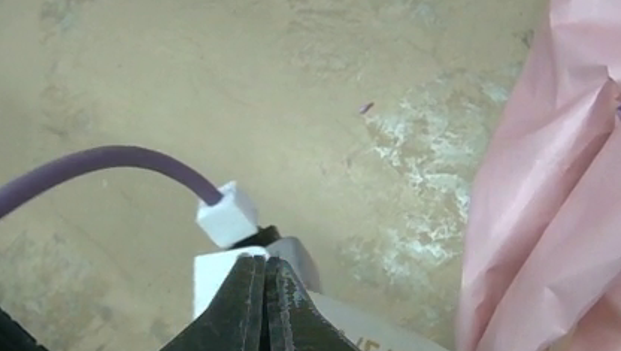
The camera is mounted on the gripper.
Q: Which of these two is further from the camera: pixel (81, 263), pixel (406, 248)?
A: Pixel (81, 263).
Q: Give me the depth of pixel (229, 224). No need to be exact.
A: 25 centimetres.
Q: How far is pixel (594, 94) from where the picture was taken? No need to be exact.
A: 29 centimetres.
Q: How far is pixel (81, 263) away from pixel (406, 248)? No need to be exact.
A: 27 centimetres.
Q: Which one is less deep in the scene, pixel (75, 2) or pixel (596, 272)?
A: Pixel (596, 272).
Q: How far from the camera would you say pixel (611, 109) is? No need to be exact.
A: 29 centimetres.
